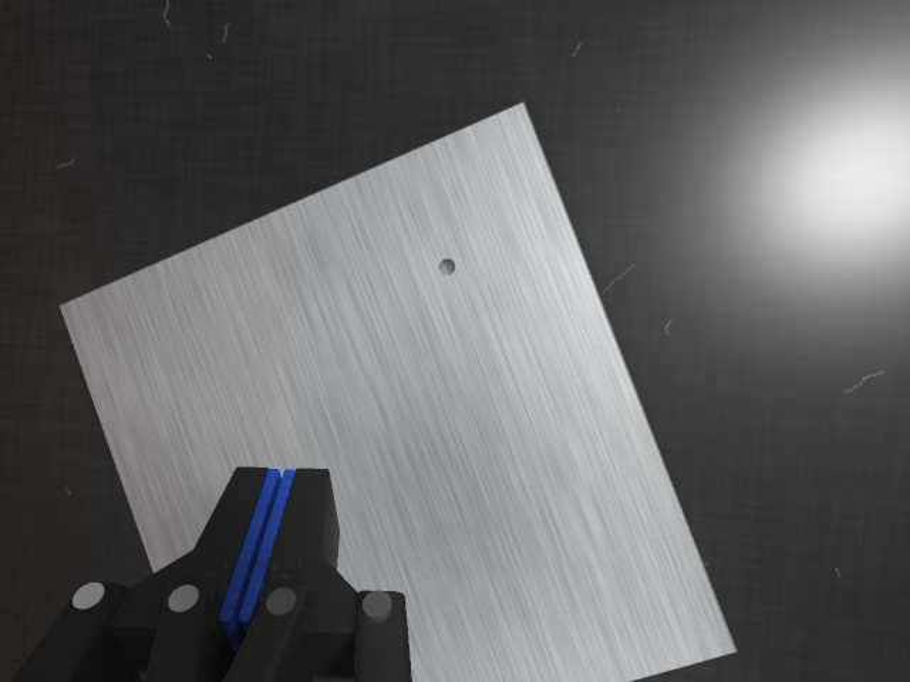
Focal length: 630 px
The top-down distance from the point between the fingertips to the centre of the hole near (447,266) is 6 cm.
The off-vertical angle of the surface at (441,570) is 90 deg.
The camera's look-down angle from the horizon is 81 deg.
